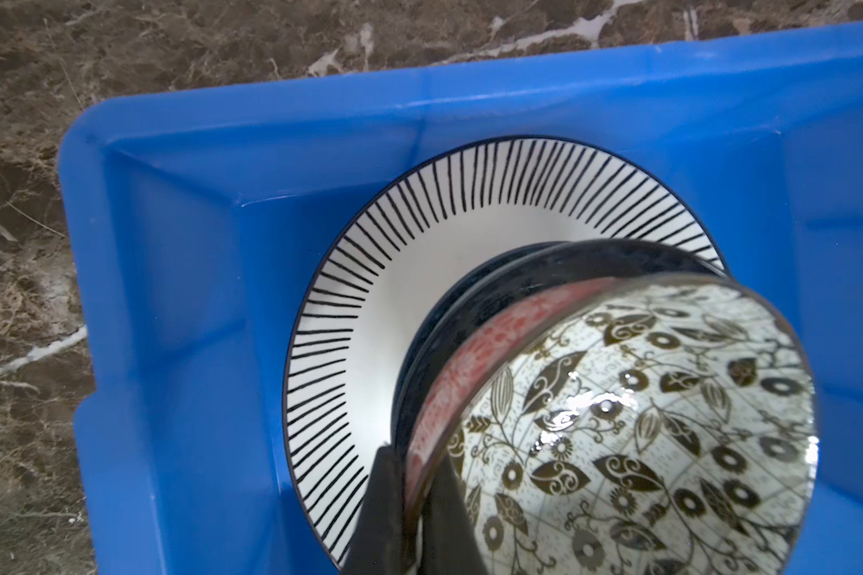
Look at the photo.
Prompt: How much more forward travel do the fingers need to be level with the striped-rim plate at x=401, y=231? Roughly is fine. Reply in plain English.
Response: The axial distance from the jaws to the striped-rim plate at x=401, y=231 is 9 centimetres.

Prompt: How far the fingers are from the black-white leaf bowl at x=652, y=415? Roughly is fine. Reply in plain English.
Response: The black-white leaf bowl at x=652, y=415 sits 10 centimetres from the gripper's fingertips.

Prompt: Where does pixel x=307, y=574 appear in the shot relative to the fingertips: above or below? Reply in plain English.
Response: Pixel x=307, y=574 appears below the fingertips in the shot.

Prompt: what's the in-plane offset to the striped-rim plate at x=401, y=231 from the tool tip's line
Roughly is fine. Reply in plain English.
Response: Before approaching the striped-rim plate at x=401, y=231, the arm must first move 0 centimetres left and 3 centimetres up.

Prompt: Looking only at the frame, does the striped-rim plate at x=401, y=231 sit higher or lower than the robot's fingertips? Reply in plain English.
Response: In the frame, the striped-rim plate at x=401, y=231 appears higher than the robot's fingertips.

